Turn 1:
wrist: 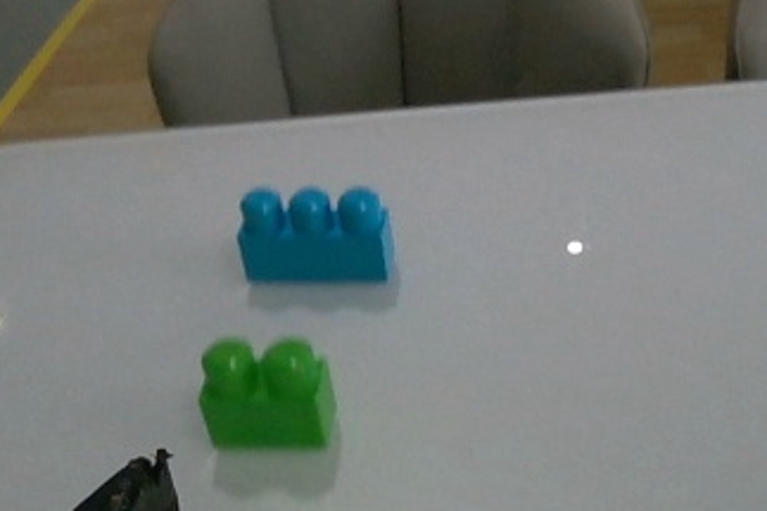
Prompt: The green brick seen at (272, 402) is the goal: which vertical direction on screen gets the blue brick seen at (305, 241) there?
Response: Down

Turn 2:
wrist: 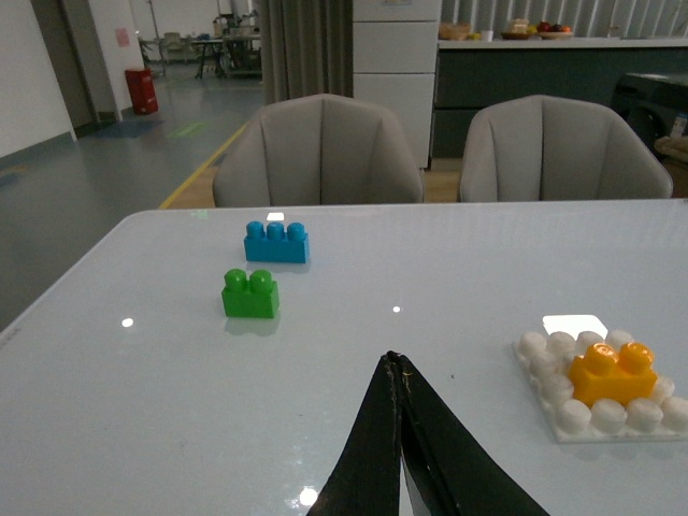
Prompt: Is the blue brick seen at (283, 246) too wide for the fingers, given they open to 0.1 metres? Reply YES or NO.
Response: NO

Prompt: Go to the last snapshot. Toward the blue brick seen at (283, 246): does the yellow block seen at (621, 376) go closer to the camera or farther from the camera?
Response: Farther

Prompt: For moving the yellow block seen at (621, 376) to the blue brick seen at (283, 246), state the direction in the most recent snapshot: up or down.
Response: Up

